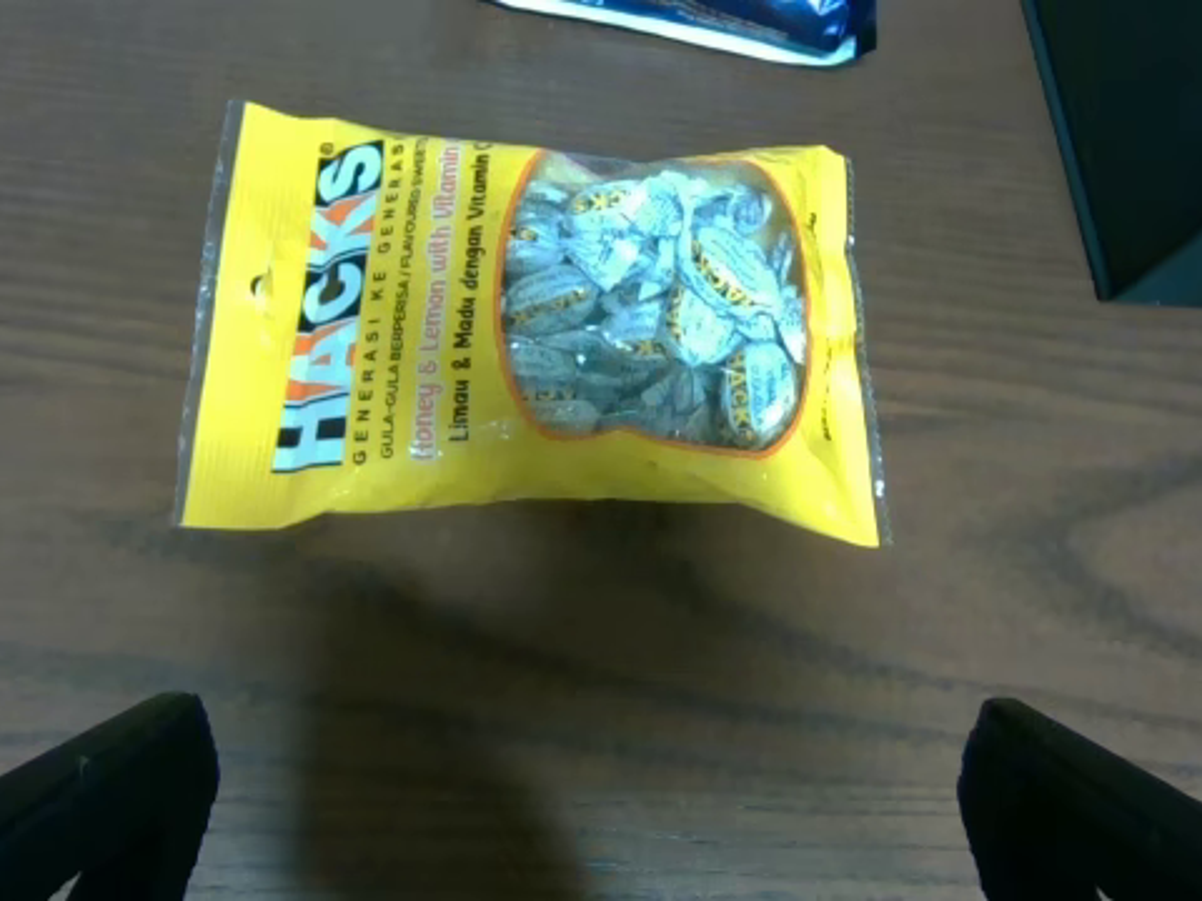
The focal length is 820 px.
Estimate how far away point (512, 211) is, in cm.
19.4
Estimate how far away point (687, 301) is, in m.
0.194
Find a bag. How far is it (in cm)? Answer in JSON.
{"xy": [512, 324], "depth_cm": 18.6}
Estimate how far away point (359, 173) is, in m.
0.208
